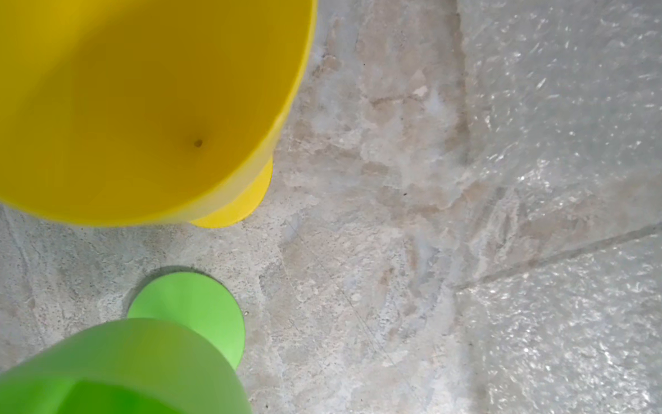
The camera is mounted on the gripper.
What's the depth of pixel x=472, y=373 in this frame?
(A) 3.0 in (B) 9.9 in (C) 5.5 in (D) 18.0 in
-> B
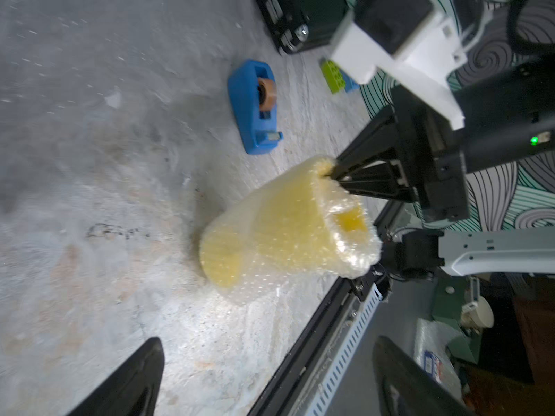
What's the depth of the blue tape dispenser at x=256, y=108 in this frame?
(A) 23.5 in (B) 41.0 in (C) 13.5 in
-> C
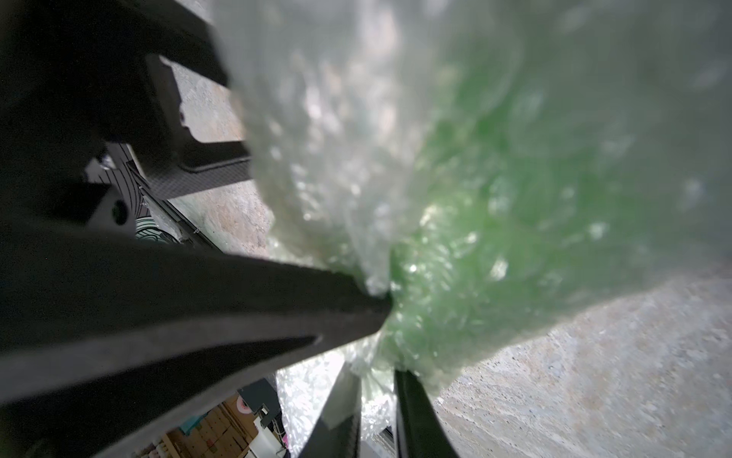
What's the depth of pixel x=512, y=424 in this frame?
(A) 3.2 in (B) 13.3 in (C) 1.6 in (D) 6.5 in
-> D
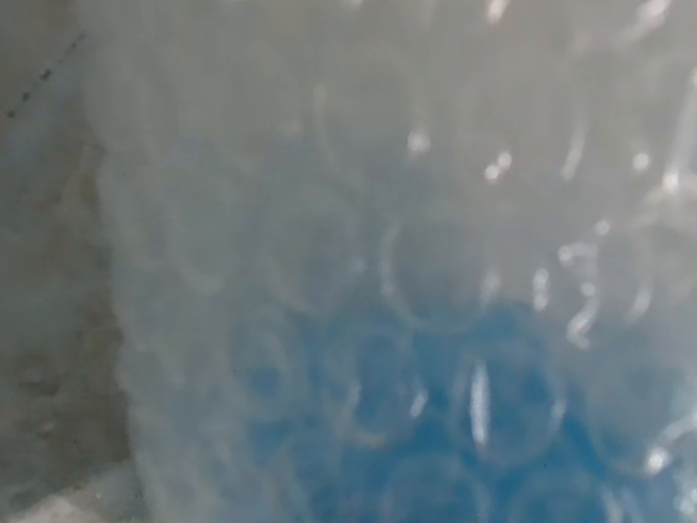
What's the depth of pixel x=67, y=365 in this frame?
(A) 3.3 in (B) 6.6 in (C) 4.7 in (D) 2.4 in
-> C
